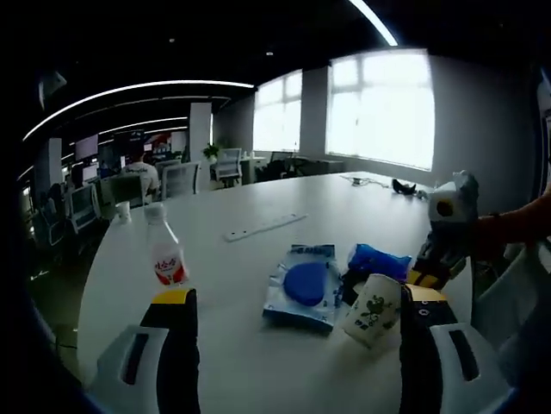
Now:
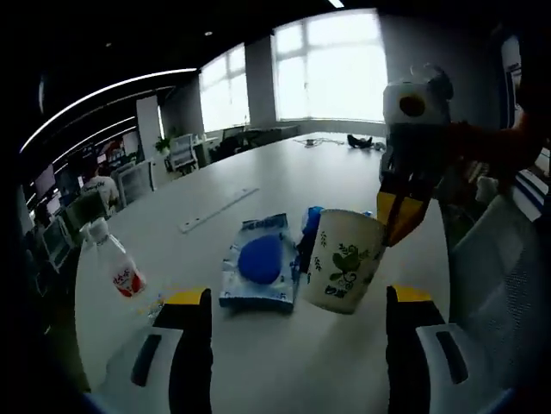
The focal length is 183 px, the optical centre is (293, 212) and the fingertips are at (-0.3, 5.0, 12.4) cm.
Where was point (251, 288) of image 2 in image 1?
[295, 306]
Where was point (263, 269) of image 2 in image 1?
[308, 292]
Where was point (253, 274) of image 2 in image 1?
[298, 294]
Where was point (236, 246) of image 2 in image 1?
[283, 265]
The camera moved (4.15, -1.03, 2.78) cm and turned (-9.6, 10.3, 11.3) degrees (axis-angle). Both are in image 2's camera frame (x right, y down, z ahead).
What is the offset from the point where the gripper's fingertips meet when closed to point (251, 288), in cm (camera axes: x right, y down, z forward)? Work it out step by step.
In image 1: (295, 306)
Lens distortion: too large to triangulate
Depth ≈ 25.5 cm
Right of the camera ≈ -6.3 cm
Down from the camera ≈ 11.4 cm
Offset = (right, down, depth) - fingertips = (-6.3, 11.4, 25.5) - (-0.3, 5.0, 12.4) = (-6.0, 6.4, 13.1) cm
Between the fingers? no
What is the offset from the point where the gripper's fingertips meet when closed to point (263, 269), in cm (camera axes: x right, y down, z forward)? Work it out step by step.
In image 1: (308, 292)
Lens distortion: too large to triangulate
Depth ≈ 28.3 cm
Right of the camera ≈ -4.8 cm
Down from the camera ≈ 9.1 cm
Offset = (right, down, depth) - fingertips = (-4.8, 9.1, 28.3) - (-0.3, 5.0, 12.4) = (-4.5, 4.1, 15.9) cm
Between the fingers? no
